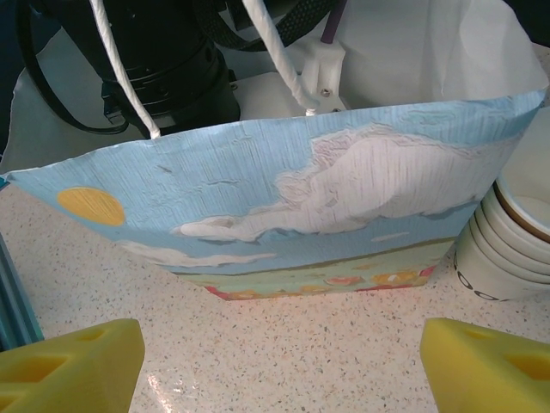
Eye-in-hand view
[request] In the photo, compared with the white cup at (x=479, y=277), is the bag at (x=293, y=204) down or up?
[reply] Up.
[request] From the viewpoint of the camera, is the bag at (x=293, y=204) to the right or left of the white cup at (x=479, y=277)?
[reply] Left.
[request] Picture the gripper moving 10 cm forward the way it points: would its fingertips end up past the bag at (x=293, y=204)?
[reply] Yes.
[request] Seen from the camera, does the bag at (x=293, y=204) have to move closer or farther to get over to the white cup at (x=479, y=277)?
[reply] Farther.
